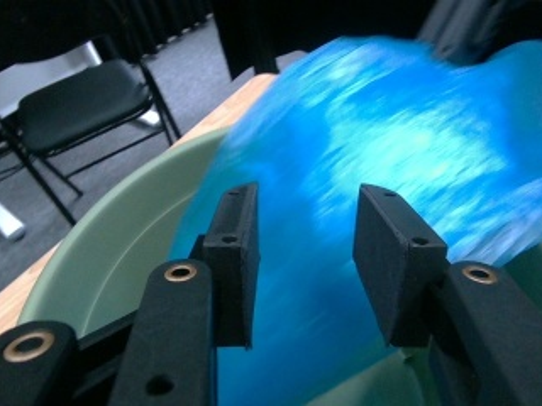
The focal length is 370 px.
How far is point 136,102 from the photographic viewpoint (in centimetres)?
104.8

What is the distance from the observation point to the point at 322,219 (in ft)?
0.448

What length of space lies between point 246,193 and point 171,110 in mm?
1847

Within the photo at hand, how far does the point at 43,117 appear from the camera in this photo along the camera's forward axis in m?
1.073

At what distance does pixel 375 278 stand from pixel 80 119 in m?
1.120

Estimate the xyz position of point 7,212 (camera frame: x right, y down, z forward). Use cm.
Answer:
(-103.7, 3.7, 143.7)

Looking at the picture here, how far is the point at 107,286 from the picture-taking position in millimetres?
195

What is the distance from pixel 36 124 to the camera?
3.443 ft

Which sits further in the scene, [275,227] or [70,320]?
[70,320]

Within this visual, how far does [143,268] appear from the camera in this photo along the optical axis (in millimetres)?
213

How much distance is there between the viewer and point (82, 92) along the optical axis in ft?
3.724

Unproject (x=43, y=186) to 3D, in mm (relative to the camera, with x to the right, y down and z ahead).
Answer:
(-663, -47, 1063)

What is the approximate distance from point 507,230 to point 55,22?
1.012 m

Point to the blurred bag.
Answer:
[424,144]

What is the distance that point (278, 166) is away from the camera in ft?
0.498

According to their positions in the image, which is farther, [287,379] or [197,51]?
[197,51]

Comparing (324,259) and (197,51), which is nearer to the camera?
(324,259)

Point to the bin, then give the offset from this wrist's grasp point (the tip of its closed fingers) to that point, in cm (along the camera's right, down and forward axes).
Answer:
[109, 261], offset (-9.8, 2.5, 8.4)

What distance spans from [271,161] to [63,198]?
1.563 m
